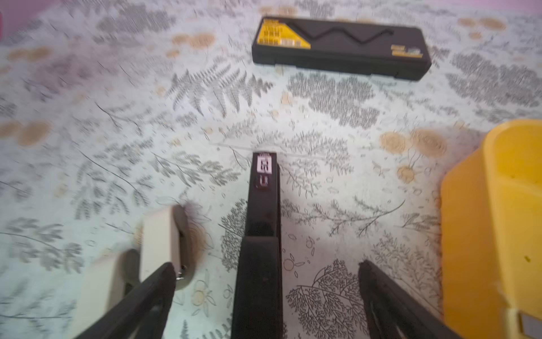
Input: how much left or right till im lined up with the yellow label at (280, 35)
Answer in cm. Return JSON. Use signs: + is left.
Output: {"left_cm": -2}
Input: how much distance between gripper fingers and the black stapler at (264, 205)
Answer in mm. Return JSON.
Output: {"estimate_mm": 74}
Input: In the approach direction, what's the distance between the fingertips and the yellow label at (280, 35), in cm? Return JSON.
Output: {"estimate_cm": 28}
